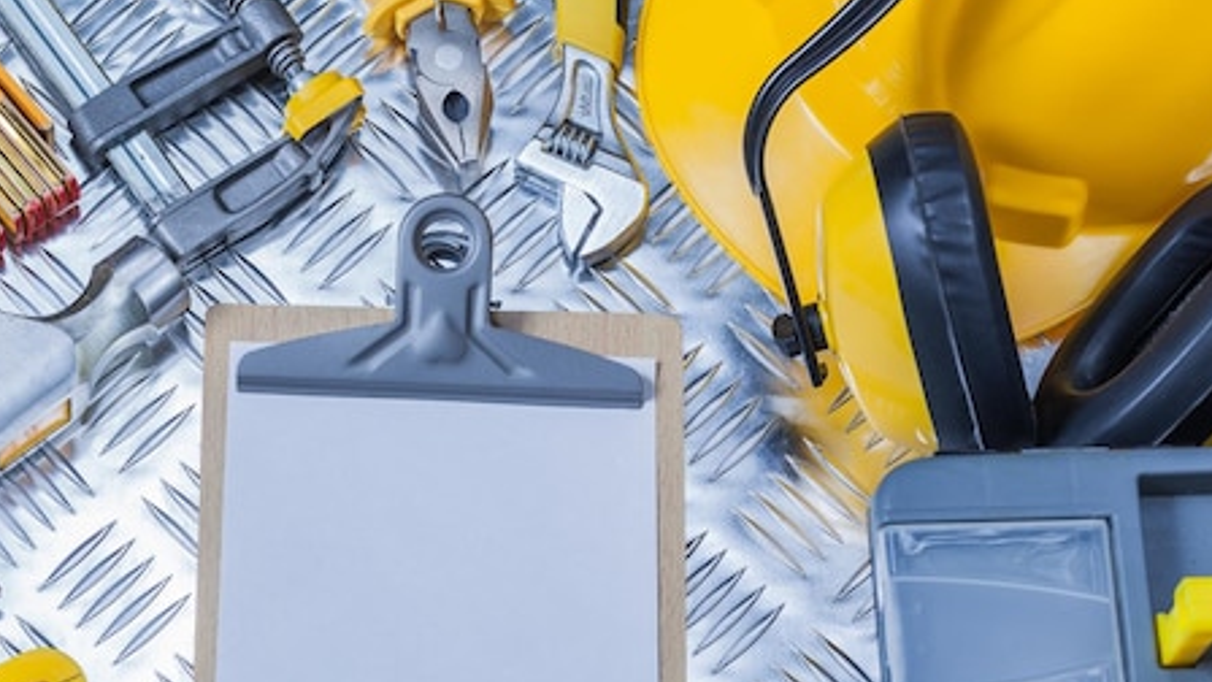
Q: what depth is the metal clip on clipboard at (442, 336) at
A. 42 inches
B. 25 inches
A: A
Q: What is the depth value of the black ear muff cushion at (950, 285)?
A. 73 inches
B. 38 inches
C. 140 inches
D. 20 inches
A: B
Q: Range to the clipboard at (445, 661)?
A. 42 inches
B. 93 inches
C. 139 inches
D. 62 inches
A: A
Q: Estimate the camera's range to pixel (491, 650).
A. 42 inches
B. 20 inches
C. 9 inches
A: A
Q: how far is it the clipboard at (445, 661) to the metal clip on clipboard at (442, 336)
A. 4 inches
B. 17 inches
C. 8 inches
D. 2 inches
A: A
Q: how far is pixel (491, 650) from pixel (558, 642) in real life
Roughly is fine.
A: 1 inch
